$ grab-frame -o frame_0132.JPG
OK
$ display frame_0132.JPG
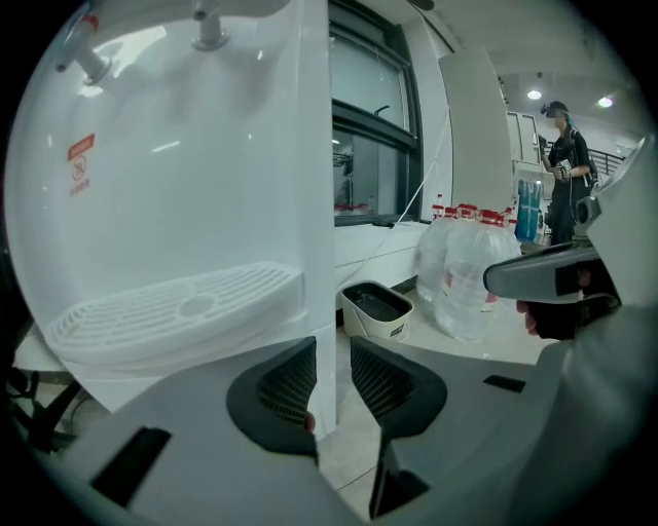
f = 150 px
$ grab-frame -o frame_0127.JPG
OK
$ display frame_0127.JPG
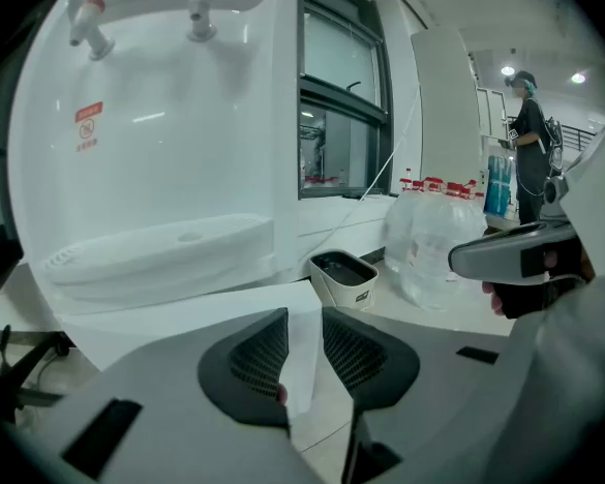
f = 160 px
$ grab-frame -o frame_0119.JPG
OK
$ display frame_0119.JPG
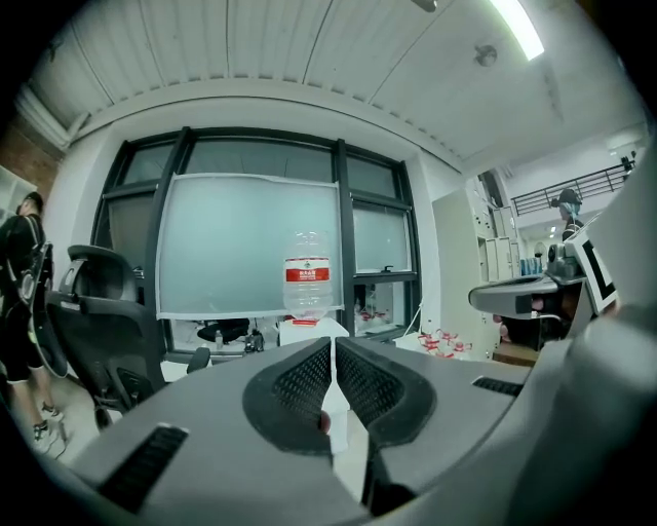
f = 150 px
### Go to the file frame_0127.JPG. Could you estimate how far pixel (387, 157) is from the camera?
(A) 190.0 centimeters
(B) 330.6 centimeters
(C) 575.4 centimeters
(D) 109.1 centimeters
D

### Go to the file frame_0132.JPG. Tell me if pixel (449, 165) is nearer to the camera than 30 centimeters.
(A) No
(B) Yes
A

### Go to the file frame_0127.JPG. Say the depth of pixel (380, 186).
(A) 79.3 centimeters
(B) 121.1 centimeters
B

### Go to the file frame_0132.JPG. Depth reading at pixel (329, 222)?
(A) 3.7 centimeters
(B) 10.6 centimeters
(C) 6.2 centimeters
B

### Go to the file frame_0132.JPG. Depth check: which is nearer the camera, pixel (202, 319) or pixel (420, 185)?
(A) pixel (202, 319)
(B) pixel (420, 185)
A

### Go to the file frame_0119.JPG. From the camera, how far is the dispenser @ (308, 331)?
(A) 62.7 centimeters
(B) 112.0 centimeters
A

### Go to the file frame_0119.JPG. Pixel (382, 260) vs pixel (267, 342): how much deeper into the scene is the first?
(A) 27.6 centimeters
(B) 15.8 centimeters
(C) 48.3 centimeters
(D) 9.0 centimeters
A

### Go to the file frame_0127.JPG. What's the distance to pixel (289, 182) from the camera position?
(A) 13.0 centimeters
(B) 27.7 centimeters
A

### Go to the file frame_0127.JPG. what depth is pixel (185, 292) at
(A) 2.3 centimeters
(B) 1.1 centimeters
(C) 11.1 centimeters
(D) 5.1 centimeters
C

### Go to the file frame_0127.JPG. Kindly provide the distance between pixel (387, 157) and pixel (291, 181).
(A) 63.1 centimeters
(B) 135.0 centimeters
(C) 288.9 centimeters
B

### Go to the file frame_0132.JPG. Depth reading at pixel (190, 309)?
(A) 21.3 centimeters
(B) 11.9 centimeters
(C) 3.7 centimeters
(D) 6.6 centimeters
D

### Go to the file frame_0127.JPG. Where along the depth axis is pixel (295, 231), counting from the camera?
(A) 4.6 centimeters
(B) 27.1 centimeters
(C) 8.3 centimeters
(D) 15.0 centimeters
D

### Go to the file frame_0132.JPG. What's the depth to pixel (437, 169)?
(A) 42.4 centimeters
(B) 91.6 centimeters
B

